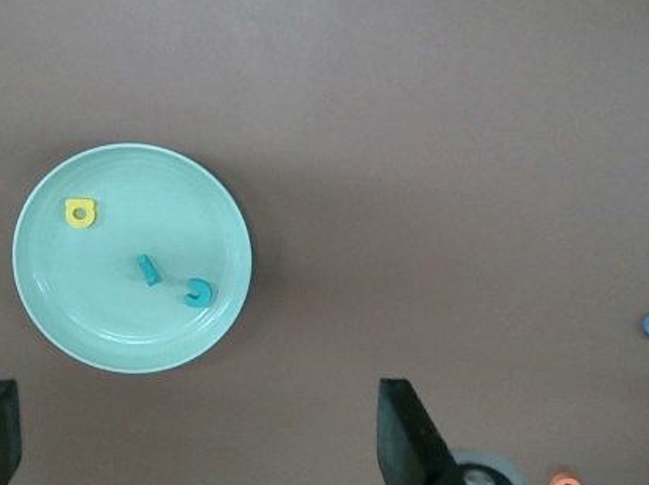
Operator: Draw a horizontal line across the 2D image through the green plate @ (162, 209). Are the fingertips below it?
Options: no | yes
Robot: yes
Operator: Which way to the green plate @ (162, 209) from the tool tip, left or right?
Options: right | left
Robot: left
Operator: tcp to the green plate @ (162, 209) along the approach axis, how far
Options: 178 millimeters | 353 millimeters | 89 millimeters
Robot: 353 millimeters
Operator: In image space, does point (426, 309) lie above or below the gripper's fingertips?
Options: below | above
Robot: above
